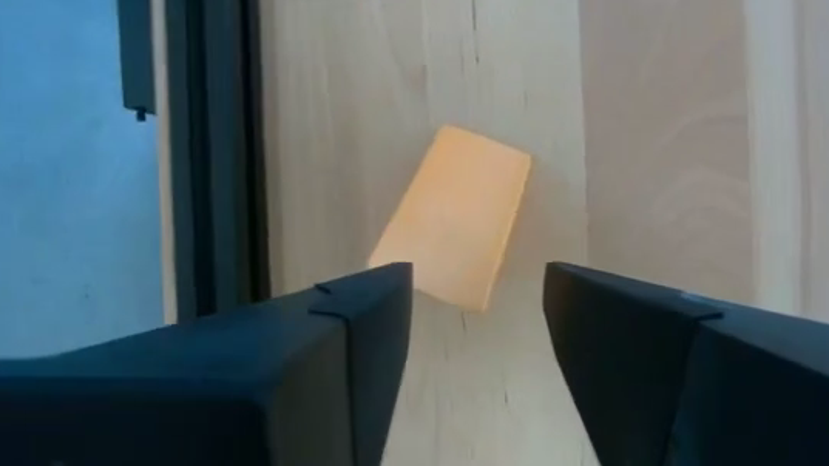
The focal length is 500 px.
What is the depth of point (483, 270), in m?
0.147
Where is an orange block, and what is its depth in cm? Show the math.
Pixel: (450, 227)
Edge pixels: (425, 292), (485, 138)
Size in the image = √((485 − 425)² + (292 − 138)²) = 165 px
Real size ≈ 4.9 cm
Distance from the camera = focal length × real size ÷ size in the image = 500 × 4.9 ÷ 165 = 14.8 cm
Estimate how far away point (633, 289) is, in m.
0.080
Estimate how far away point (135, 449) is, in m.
0.036
